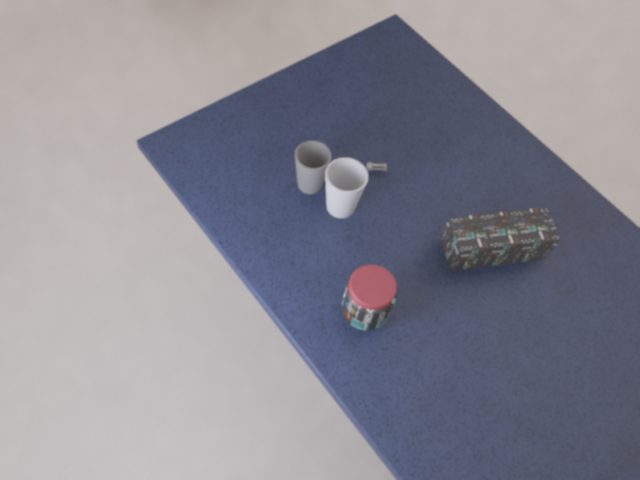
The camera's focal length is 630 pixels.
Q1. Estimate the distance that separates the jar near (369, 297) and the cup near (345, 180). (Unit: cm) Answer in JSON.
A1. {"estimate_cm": 27.8}

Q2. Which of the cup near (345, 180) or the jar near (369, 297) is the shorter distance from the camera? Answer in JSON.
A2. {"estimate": "jar"}

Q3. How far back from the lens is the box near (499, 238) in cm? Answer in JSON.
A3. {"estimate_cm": 114.4}

